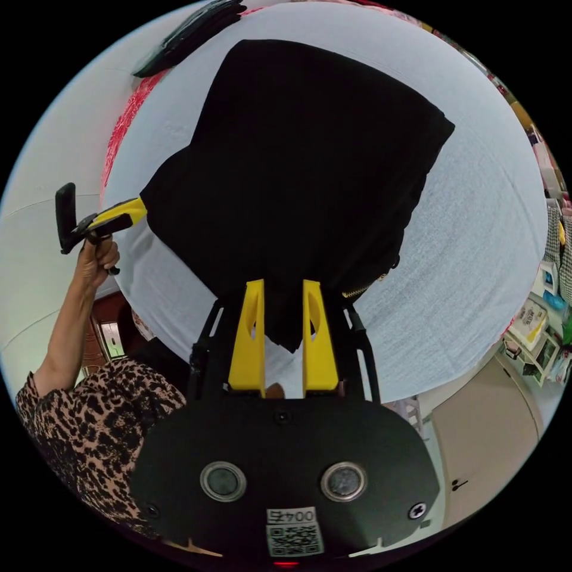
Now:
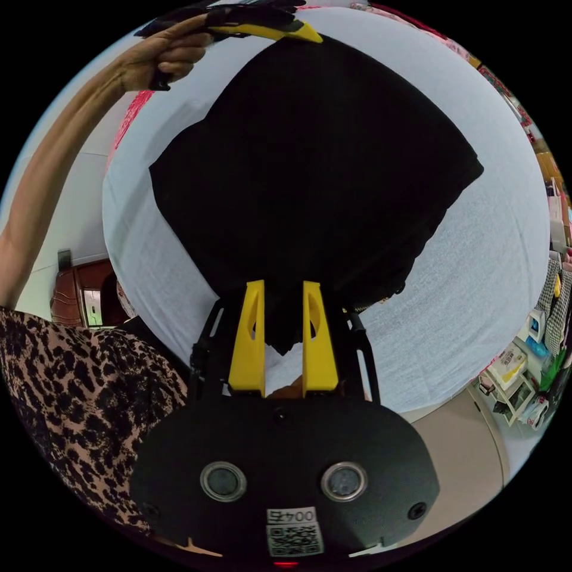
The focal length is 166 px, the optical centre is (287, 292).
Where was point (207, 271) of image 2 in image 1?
[212, 283]
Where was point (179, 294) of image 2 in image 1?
[190, 310]
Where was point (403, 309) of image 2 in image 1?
[407, 283]
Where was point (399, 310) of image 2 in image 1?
[403, 285]
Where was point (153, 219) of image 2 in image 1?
[154, 245]
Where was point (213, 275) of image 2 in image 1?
[218, 285]
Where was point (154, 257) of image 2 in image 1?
[162, 279]
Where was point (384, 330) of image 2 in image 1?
[392, 308]
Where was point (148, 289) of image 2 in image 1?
[161, 310]
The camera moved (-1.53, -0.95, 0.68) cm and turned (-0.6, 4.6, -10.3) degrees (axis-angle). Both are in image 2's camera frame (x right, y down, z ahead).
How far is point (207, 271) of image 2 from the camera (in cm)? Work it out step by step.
Match in image 1: (212, 283)
Lens distortion: small
With the camera's turn undone = (212, 283) rotated by (0.6, -4.6, 10.3) degrees = (198, 266)
Disparity in x = 198 - 207 = -9 px, too small to triangulate
Depth by eye ≈ 24.6 cm
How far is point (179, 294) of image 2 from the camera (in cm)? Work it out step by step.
Match in image 1: (190, 310)
Lens distortion: too large to triangulate
Depth by eye ≈ 28.3 cm
